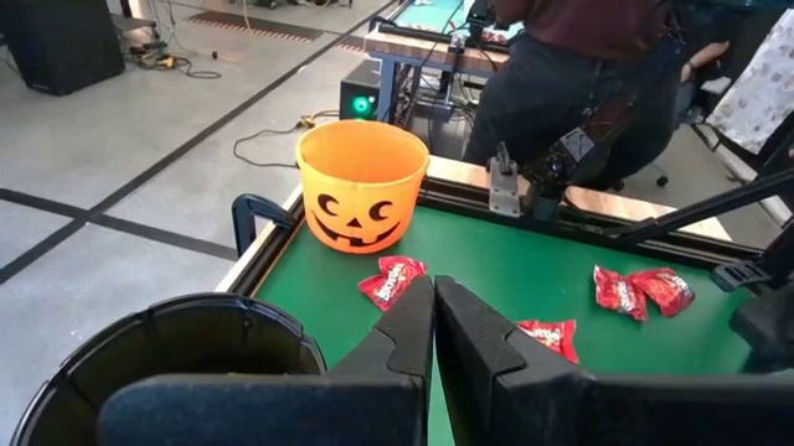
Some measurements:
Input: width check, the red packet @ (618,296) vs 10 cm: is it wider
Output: no
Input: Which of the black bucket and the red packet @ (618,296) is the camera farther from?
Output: the red packet
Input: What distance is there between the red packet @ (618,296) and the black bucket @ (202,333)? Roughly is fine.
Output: 51 cm
